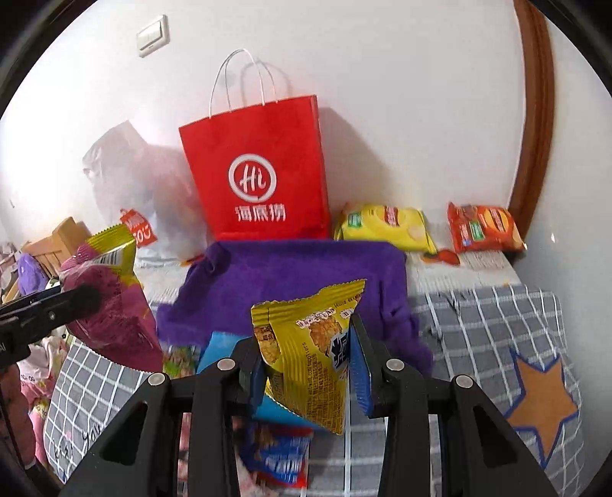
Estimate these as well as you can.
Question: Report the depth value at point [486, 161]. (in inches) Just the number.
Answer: 14.6

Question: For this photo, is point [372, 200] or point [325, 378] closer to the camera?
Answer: point [325, 378]

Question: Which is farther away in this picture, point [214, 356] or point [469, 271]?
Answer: point [469, 271]

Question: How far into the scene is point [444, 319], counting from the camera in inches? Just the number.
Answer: 11.1

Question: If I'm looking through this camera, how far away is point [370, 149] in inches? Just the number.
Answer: 16.0

